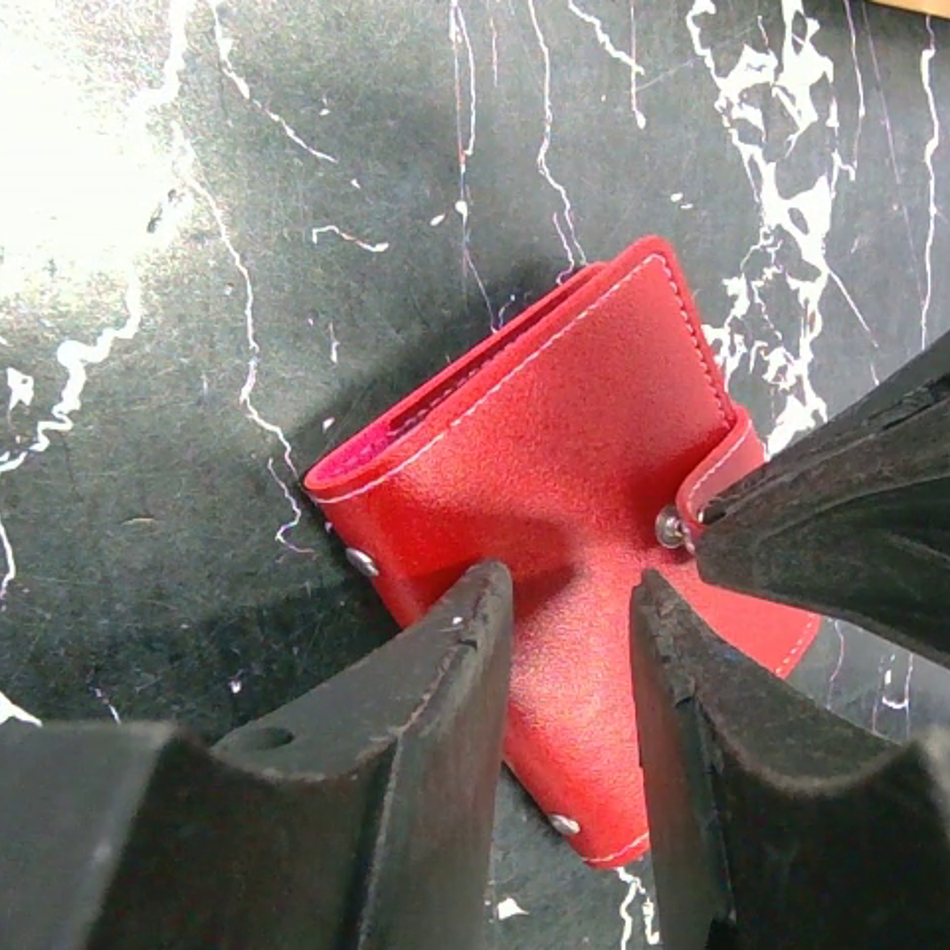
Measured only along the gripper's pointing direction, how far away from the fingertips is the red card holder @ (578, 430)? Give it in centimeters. 2.3 centimetres
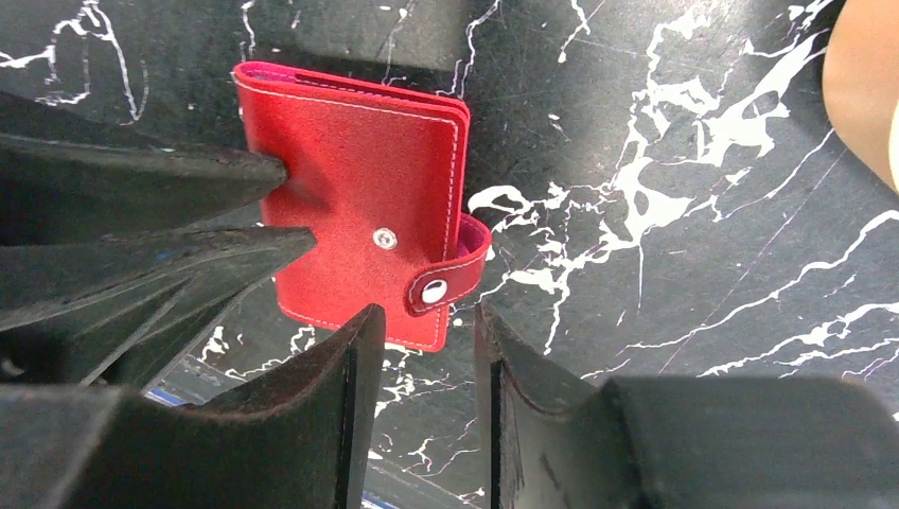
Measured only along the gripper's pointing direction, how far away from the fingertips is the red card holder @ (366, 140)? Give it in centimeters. 3.8 centimetres
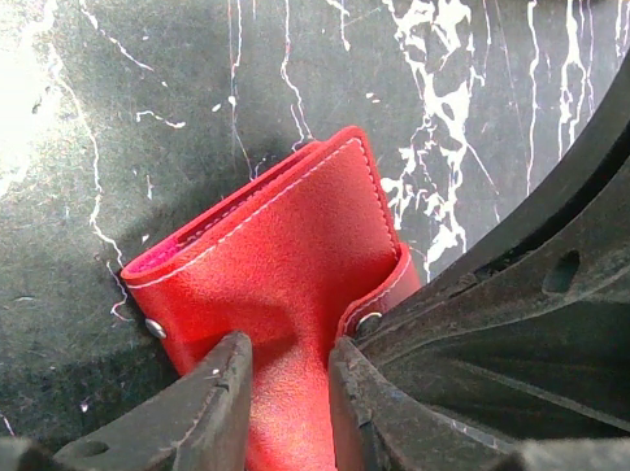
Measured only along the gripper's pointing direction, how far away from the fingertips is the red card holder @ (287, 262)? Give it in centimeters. 1.9 centimetres
